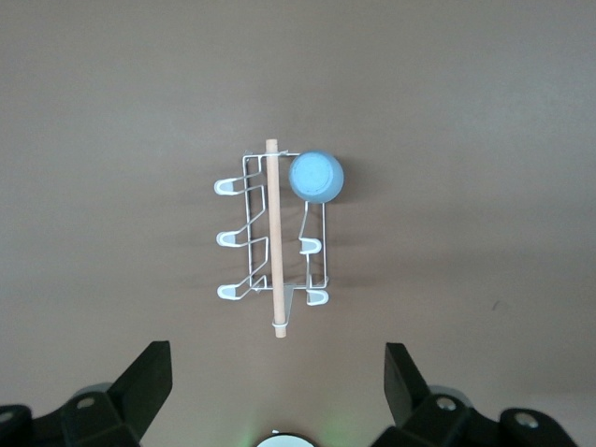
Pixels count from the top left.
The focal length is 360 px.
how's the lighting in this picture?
it's fairly dim and soft, with faint shadows on the surface.
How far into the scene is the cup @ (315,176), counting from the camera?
0.446m
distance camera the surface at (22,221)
0.645m
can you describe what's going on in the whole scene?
a white wire rack with a wooden rod down the middle stands on a plain greyish surface, with a round blue item on one of its arms. two black gripper fingers reach in from the bottom corners, and part of a pale rounded object shows at the bottom edge.
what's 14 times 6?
14 times 6 is 84.
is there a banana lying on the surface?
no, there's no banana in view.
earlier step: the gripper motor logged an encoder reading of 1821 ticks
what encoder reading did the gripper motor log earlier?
1821 ticks
